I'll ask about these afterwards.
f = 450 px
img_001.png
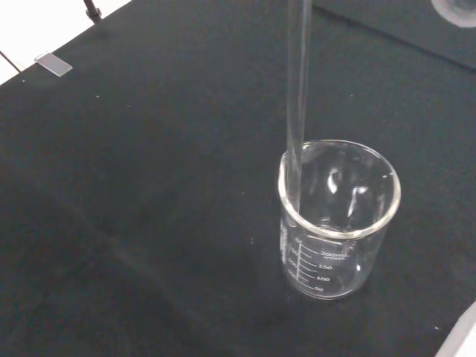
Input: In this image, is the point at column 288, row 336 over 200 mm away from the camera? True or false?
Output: true
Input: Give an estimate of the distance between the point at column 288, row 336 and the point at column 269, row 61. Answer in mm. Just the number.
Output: 288
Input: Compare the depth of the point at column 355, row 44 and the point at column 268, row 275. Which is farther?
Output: point at column 355, row 44
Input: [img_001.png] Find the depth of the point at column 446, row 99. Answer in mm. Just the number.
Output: 434
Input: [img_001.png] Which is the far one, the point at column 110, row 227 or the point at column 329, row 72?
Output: point at column 329, row 72
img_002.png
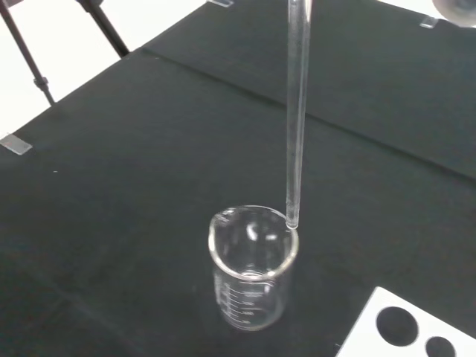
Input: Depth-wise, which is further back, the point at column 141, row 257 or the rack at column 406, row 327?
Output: point at column 141, row 257
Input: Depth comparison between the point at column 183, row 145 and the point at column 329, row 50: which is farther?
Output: point at column 329, row 50
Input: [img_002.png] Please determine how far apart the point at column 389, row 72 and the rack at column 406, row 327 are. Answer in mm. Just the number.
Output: 442
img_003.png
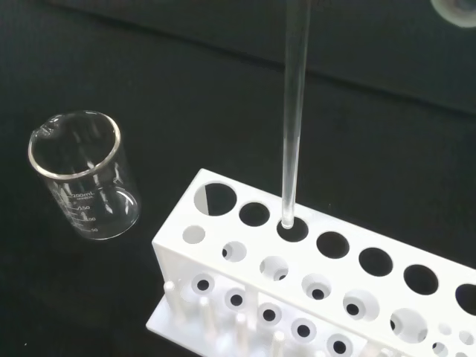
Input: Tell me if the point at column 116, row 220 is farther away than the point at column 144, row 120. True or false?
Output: false
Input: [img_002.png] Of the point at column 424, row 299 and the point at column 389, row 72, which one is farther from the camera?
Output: point at column 389, row 72
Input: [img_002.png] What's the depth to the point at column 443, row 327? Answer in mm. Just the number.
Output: 317
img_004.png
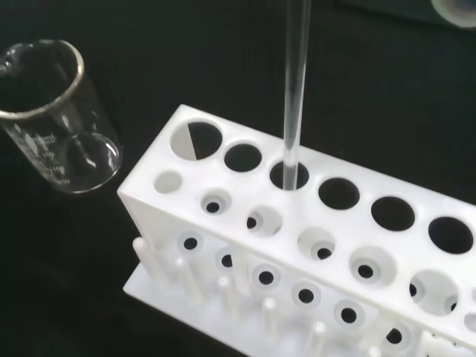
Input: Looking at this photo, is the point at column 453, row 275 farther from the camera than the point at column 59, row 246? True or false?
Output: false
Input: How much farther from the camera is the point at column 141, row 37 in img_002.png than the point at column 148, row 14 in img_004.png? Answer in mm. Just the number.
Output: 307
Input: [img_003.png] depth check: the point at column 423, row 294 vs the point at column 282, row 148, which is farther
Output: point at column 282, row 148
